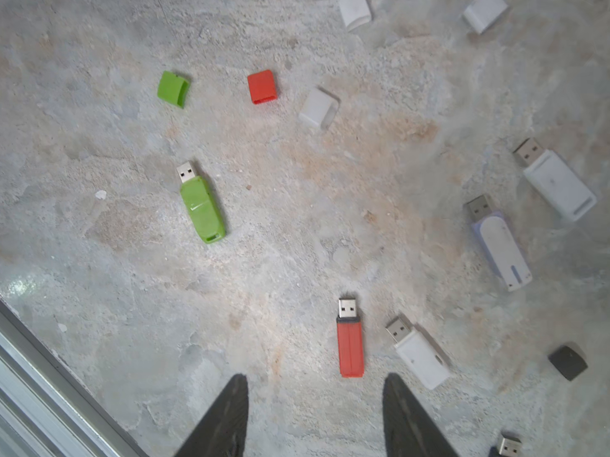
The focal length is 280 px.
Operator: Find the left/right offset of the red cover at (261, 86) relative to the tips of the gripper.
Robot: Left 1.5 inches
Operator: How far in front of the end effector tip, along its axis, is the black cover at (567, 362)?
Robot: Around 2.6 inches
Operator: What left-right shift would put the TCP in line with the lavender drive at (497, 246)?
Robot: Right 4.5 inches
Operator: For the green cover at (173, 89), what's the left/right correction for the gripper?
Robot: Left 4.0 inches
Operator: What's the distance from the claw tips to the red usb drive at (350, 342)?
Robot: Around 4.3 inches
Operator: How far does the hand need to go straight ahead to be even with the red cover at (261, 86)?
Robot: Around 5.8 inches
